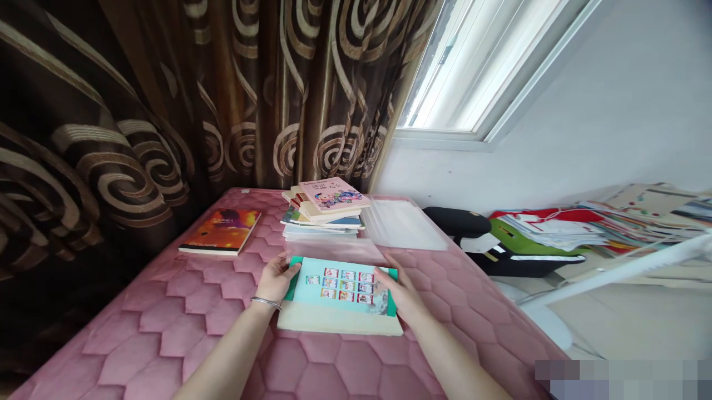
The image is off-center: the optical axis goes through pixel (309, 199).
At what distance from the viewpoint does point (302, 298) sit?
33.1 cm

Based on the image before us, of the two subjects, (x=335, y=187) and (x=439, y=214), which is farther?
(x=439, y=214)

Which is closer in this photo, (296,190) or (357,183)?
(296,190)

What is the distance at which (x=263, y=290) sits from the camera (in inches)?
12.08

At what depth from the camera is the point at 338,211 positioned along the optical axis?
0.457m

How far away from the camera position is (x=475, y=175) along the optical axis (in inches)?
36.81

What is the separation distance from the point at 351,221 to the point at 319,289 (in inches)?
9.18

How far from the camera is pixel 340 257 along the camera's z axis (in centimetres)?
45.8

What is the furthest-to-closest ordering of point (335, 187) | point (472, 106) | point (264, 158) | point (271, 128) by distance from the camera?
point (472, 106) → point (264, 158) → point (271, 128) → point (335, 187)

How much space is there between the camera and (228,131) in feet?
1.970

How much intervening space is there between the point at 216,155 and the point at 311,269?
1.709 ft

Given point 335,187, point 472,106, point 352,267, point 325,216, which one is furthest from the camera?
point 472,106

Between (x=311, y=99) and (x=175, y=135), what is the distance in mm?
423

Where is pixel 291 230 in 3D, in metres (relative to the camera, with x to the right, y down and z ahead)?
(-0.051, 0.120, 0.507)

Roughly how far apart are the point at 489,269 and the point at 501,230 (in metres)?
0.626

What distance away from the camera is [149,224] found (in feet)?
1.287

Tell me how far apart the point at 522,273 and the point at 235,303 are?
2291 mm

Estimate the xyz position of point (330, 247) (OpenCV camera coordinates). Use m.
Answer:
(0.055, 0.171, 0.465)

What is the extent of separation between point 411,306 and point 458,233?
82.0cm

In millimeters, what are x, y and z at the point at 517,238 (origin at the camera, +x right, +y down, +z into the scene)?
(1234, 306, 1035)

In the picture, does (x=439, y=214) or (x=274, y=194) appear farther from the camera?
(x=439, y=214)

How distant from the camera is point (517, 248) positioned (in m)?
1.032

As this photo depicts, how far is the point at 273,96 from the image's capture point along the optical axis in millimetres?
575
